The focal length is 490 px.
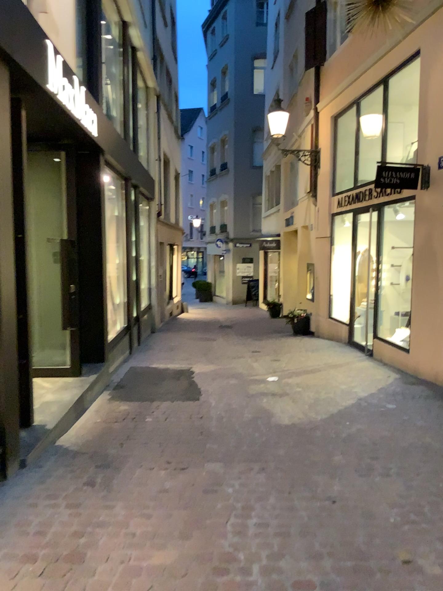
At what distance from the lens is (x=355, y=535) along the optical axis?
259 centimetres

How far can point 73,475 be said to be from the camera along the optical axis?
3285mm

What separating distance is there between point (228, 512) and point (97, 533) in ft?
2.39

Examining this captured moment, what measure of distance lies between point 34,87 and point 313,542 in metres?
3.46

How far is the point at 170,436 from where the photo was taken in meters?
4.20

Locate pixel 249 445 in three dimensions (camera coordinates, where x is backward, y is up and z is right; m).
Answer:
(-3.99, -1.27, 0.23)

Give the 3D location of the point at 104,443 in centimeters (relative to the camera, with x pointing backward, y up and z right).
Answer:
(-398, -125, -94)

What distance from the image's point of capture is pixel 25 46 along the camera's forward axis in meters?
3.23

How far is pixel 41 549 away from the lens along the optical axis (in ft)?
7.90

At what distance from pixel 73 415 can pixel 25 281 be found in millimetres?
1720

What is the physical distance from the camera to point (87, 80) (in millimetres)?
4805

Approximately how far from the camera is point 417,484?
10.4ft

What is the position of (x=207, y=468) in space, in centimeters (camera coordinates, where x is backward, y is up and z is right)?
(-347, -127, -9)

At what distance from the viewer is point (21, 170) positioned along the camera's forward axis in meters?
3.26

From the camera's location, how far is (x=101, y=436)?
13.6 ft

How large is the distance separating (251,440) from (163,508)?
139 cm
